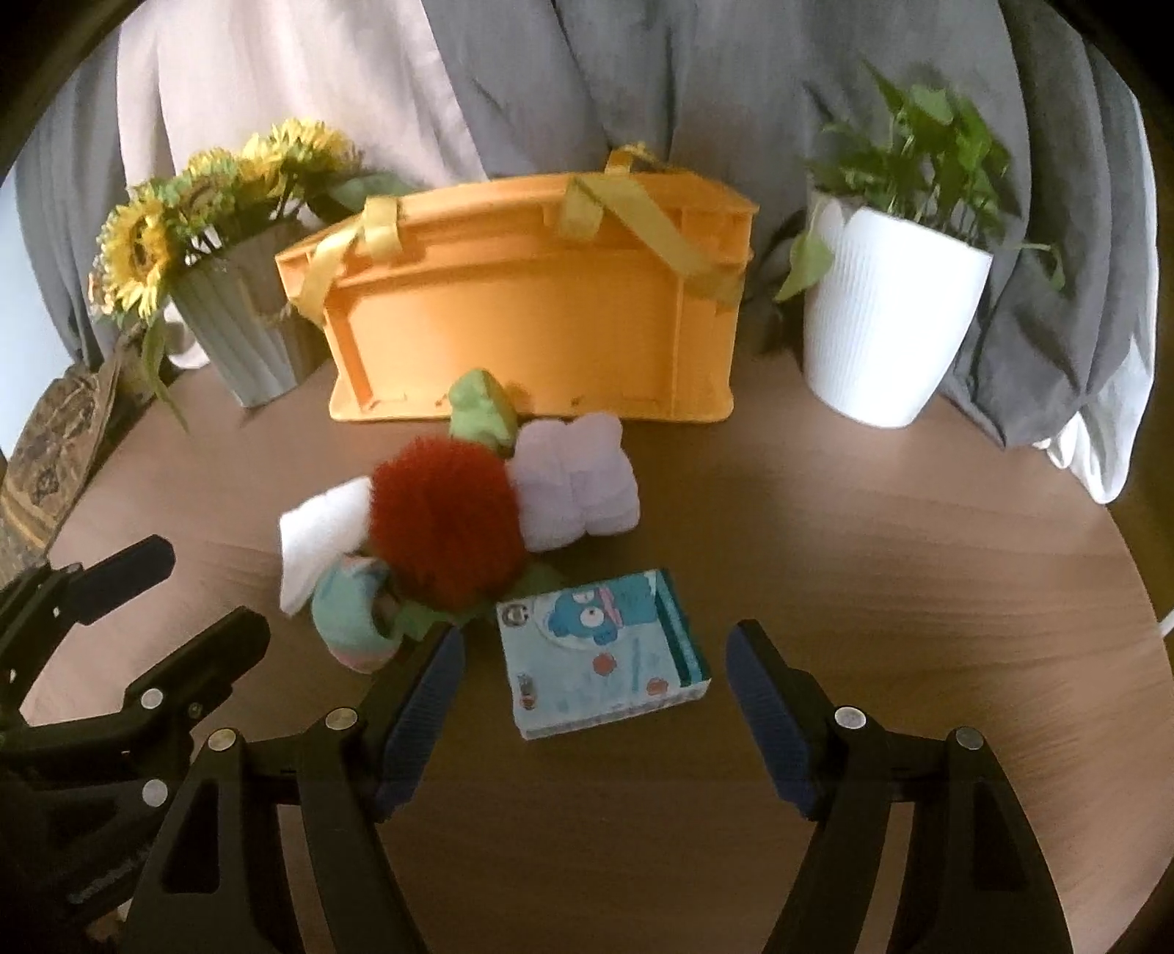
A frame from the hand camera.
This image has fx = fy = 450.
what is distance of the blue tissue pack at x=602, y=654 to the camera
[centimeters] 15.3cm
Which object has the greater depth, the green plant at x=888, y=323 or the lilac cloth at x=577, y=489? the green plant
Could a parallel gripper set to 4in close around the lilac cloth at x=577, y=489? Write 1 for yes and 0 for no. 1
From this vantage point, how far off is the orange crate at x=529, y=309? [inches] 9.4in
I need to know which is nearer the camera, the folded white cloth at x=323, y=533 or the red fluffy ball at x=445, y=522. the red fluffy ball
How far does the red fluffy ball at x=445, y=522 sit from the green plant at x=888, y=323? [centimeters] 27.7cm
